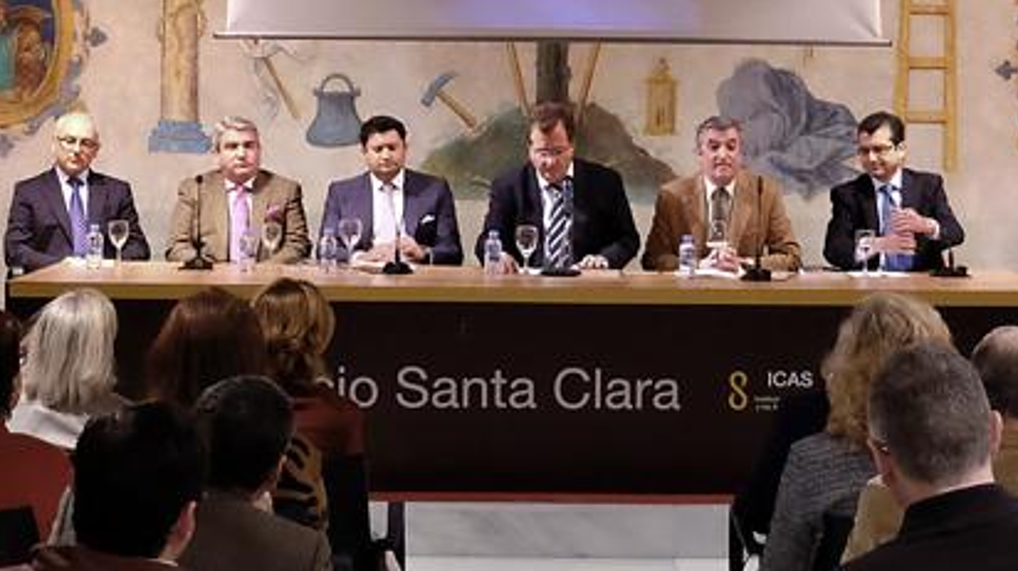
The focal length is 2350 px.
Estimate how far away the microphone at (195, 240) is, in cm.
919.5
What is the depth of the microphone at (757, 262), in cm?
762.3
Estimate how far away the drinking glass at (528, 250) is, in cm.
777.5
